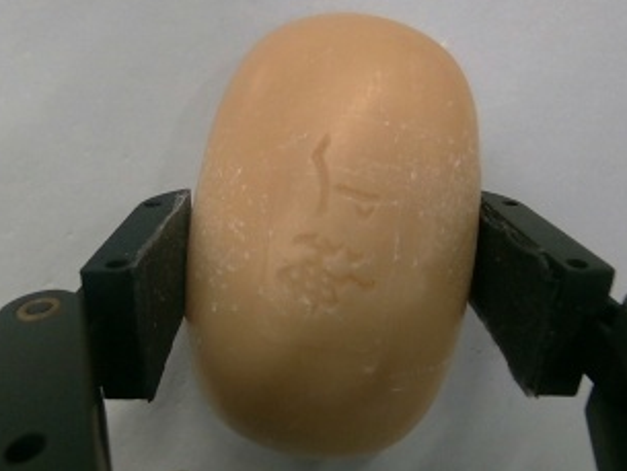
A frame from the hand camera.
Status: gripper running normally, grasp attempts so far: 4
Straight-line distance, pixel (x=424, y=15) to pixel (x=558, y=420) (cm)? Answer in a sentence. Pixel (x=424, y=15) and pixel (x=558, y=420) sit about 10.8 cm from each other.
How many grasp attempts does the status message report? 4 attempts
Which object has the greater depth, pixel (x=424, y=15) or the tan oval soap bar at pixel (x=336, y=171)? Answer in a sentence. Between pixel (x=424, y=15) and the tan oval soap bar at pixel (x=336, y=171), the object deeper in the scene is pixel (x=424, y=15).
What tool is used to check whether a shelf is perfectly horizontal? A spirit level
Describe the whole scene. A rounded tan bar, which looks like soap, is between the two dark jaws of a gripper. It has faint engraved marks on top and small pale specks on its surface. The background is a plain light grey surface.
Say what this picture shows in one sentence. A smooth tan oval object with marks pressed into its top sits between two black gripper jaws.
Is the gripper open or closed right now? Its jaws are partly open, with one on each side of a tan oval object.
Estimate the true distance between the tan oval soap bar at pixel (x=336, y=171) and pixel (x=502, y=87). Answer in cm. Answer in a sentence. The straight-line distance between the tan oval soap bar at pixel (x=336, y=171) and pixel (x=502, y=87) is 6.4 cm.
